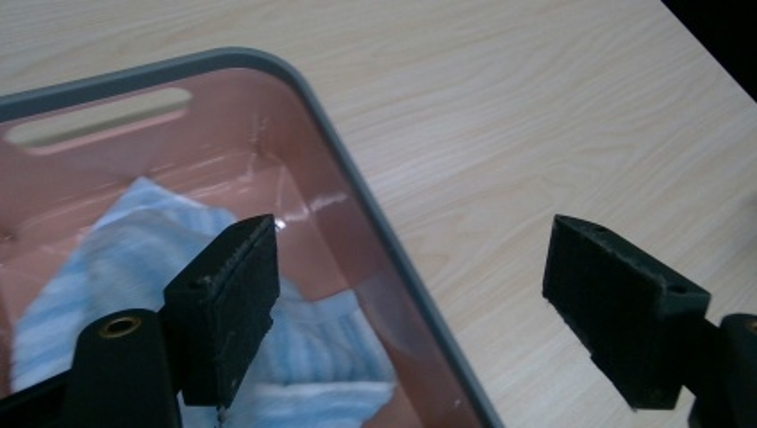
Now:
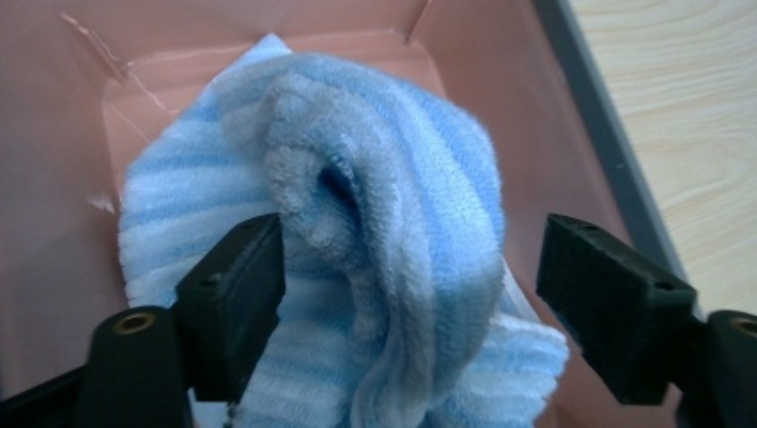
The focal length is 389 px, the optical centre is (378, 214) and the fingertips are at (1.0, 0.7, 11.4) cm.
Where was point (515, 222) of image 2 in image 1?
[365, 287]
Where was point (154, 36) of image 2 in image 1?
[37, 202]
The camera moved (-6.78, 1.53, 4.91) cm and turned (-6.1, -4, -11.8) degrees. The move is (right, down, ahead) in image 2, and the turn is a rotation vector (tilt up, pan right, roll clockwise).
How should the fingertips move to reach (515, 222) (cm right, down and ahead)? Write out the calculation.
In image 1: (365, 287)
Lens distortion: small
With the camera's turn undone = (365, 287) rotated by (6.1, 4, 11.8) degrees = (382, 244)
Disparity in x = 382 - 515 = -133 px
Pixels from centre = 382 - 378 = 4 px
Depth = (focal length * move right - pixels from centre * move ahead) / disparity = (389 * (-6.78) - 4 * 4.91) / (-133) = (-2637.42 - 19.64) / (-133) = -2657.06 / (-133) = 20.0 cm
Right of the camera = (x - centre x) * depth / focal length = (515 - 378) * 20.0 / 389 = 7.0 cm
Down from the camera = (y - centre y) * depth / focal length = (222 - 214) * 20.0 / 389 = 0.4 cm
Offset = (right, down, depth) - fingertips = (7.0, 0.4, 20.0) - (1.0, 0.7, 11.4) = (6.0, -0.3, 8.6) cm
If I closed now, would that point be between the fingertips? no
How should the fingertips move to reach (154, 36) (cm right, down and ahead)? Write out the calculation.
In image 1: (37, 202)
Lens distortion: small
With the camera's turn undone = (37, 202) rotated by (6.1, 4, 11.8) degrees = (90, 98)
Disparity in x = 90 - 154 = -64 px
Pixels from centre = 90 - 378 = -288 px
Depth = (focal length * move right - pixels from centre * move ahead) / disparity = (389 * (-6.78) - (-288) * 4.91) / (-64) = (-2637.42 - (-1414.08)) / (-64) = -1223.34 / (-64) = 19.1 cm
Right of the camera ~ -11.1 cm
Down from the camera ~ -8.9 cm
Offset = (right, down, depth) - fingertips = (-11.1, -8.9, 19.1) - (1.0, 0.7, 11.4) = (-12.1, -9.6, 7.7) cm
If I closed now, would that point be between the fingertips? no
